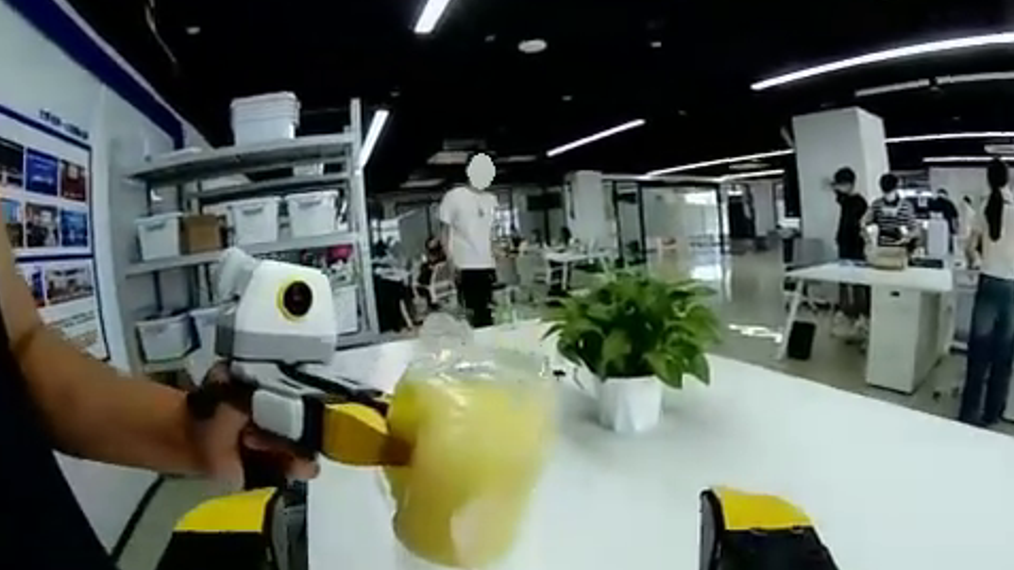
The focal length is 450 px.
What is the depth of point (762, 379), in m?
1.062
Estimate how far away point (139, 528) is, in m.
1.491
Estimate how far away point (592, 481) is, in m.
0.730
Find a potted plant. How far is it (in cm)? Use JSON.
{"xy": [640, 330], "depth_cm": 82.4}
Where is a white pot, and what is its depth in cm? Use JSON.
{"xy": [630, 403], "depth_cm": 86.3}
